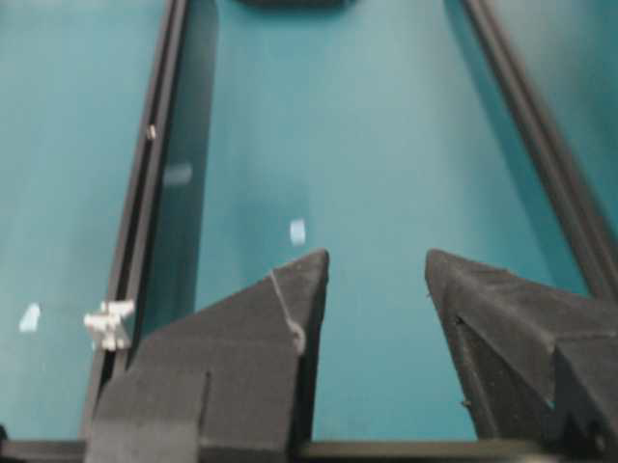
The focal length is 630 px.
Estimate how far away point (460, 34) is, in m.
0.623
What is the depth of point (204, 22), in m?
0.635
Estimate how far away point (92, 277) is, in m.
0.430
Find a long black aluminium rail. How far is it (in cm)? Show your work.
Pixel: (584, 226)
Opposite edges: (530, 154), (564, 140)
Apparent span = √((564 − 530)² + (154 − 140)²) = 37 px
Physical span ≈ 2.6 cm
Depth = focal length × physical span / apparent span = 630 × 2.6 / 37 = 44.3 cm
